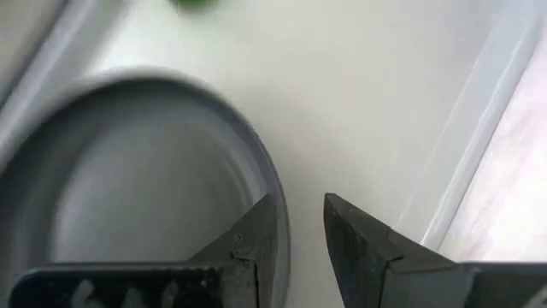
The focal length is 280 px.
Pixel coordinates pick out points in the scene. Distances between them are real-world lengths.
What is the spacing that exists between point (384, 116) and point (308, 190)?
0.073 meters

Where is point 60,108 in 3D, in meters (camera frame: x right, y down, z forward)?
(-0.162, -0.037, 0.206)

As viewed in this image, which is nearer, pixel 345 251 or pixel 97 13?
pixel 345 251

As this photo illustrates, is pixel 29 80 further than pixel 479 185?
Yes

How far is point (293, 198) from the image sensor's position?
0.195m

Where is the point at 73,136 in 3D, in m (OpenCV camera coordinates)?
(-0.158, -0.016, 0.213)

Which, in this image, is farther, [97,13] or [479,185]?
[97,13]

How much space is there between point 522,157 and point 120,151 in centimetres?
27.7

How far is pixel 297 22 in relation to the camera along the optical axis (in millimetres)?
214

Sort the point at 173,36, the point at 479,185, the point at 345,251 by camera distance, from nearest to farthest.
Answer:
the point at 345,251, the point at 479,185, the point at 173,36

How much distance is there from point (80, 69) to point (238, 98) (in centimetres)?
16.1

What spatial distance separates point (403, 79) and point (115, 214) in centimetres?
23.5

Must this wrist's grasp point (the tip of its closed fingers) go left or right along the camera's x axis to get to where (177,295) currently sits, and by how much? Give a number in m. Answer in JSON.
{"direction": "left", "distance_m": 0.023}

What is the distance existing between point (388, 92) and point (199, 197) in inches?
6.09

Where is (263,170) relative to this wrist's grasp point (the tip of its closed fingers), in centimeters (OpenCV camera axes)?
(-1.9, -0.9, 8.6)

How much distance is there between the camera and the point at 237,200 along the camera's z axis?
0.654ft

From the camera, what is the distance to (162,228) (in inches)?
8.12

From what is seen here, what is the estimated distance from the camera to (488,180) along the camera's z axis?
170 millimetres

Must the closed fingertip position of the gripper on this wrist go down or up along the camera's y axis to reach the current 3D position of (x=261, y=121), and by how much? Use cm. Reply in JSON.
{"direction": "up", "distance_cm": 4.6}

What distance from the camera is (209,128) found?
206 mm

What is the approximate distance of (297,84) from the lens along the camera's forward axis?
0.206 m

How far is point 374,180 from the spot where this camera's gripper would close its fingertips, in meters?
0.094

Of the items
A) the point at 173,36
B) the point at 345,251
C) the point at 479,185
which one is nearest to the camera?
the point at 345,251

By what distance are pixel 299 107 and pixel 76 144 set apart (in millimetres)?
176

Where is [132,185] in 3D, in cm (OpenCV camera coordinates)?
(-11.0, 2.2, 21.2)

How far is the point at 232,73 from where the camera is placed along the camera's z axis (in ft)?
0.714

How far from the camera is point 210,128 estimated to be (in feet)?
0.675
